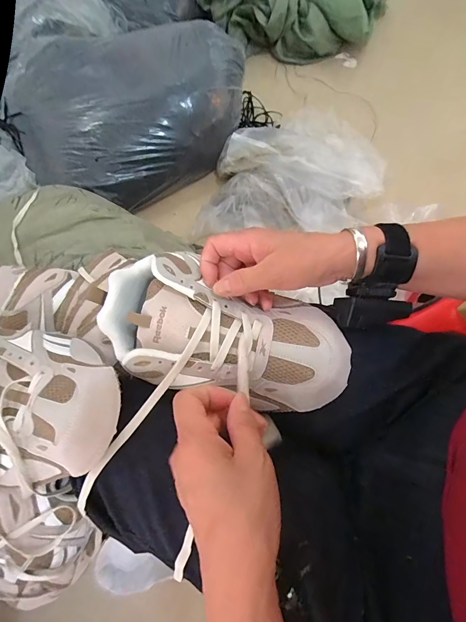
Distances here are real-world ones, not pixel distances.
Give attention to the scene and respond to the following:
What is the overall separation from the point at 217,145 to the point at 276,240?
61.7cm

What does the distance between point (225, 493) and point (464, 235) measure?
280mm

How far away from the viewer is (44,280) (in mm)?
435

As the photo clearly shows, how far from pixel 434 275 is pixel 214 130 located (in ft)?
2.189

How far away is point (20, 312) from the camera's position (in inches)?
16.08

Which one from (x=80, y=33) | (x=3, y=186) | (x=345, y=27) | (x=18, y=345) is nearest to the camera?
(x=18, y=345)

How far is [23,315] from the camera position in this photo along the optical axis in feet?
1.344

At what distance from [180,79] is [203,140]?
5.40 inches

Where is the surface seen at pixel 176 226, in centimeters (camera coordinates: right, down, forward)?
(-14.7, -21.9, 84.0)

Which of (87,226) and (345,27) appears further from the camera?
(345,27)

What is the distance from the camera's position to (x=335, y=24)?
941 millimetres

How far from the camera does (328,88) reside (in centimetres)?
99.3

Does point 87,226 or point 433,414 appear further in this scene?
point 87,226

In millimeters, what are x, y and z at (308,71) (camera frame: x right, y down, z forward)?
(232, -734, 978)

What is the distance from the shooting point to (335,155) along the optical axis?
78.5cm

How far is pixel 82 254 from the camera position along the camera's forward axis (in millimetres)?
559

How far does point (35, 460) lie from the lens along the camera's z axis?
0.302m

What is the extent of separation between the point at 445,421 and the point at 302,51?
3.644 ft

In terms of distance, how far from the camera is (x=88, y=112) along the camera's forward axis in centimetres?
72.4

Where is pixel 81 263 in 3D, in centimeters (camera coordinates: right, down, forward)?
(-25.3, -7.9, 54.5)

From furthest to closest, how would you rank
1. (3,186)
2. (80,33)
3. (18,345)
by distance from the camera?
(80,33) > (3,186) > (18,345)

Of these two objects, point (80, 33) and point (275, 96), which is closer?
point (80, 33)

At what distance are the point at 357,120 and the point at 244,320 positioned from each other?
1.017 meters
